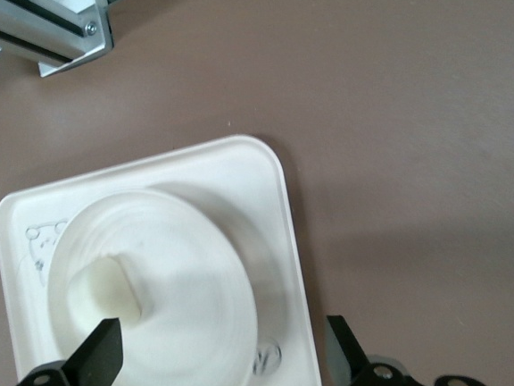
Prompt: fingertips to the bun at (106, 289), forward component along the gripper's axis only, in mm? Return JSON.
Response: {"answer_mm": 143}

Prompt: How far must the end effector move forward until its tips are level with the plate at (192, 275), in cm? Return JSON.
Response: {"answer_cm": 12.0}

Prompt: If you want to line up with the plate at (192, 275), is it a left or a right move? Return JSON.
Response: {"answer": "left"}

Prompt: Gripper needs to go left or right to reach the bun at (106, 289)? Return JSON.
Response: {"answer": "left"}

